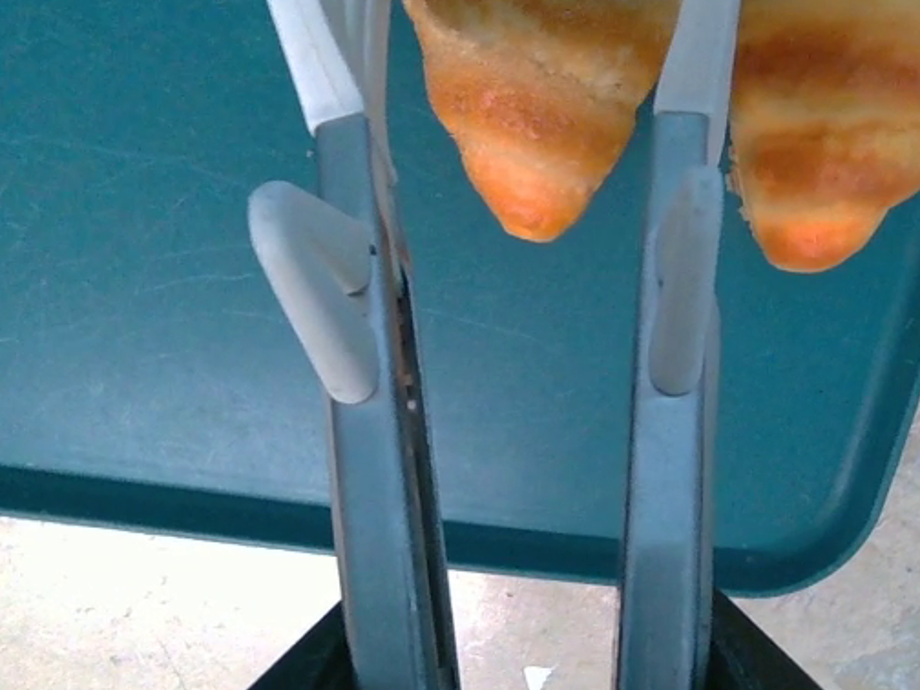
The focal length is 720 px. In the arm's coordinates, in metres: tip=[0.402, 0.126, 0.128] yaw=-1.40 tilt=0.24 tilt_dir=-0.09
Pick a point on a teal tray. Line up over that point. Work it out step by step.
Teal tray: at (125, 380)
Going straight down, the gripper lands at: (507, 392)
Error right in the image ≈ -0.107 m
Error up in the image ≈ 0.006 m
Image right, in the arm's axes = (cos(yaw), sin(yaw)) = (cos(-1.40), sin(-1.40)) = (0.170, -0.985)
Image up, in the arm's axes = (-sin(yaw), cos(yaw)) = (0.985, 0.170)
Move = error right · image right + error up · image up = -0.107 · (0.170, -0.985) + 0.006 · (0.985, 0.170) = (-0.012, 0.106) m
Goal = tip + move = (0.402, 0.126) + (-0.012, 0.106) = (0.390, 0.232) m
Distance to move = √((-0.012)² + 0.106²) = 0.107 m
Lined up to begin with (within 0.02 m)? 0.107 ≥ 0.02, so no
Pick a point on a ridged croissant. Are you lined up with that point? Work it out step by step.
Ridged croissant: at (871, 42)
Going straight down, the gripper lands at: (507, 392)
Error right in the image ≈ 0.074 m
Error up in the image ≈ 0.085 m
Image right, in the arm's axes = (cos(yaw), sin(yaw)) = (cos(-1.40), sin(-1.40)) = (0.170, -0.985)
Image up, in the arm's axes = (-sin(yaw), cos(yaw)) = (0.985, 0.170)
Move = error right · image right + error up · image up = 0.074 · (0.170, -0.985) + 0.085 · (0.985, 0.170) = (0.096, -0.058) m
Goal = tip + move = (0.402, 0.126) + (0.096, -0.058) = (0.498, 0.068) m
Distance to move = √(0.096² + (-0.058)²) = 0.112 m
Lined up (within 0.02 m)? 0.112 ≥ 0.02, so no
